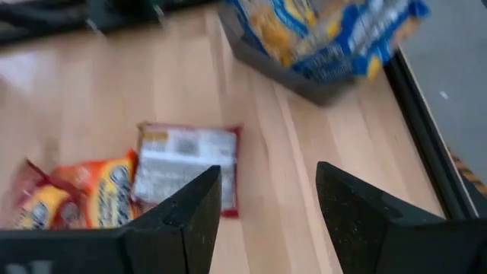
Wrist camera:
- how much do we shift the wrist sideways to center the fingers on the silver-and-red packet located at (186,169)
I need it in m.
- Left 0.077 meters
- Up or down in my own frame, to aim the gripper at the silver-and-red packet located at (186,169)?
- Down
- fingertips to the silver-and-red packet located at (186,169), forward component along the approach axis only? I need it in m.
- Approx. 0.167 meters
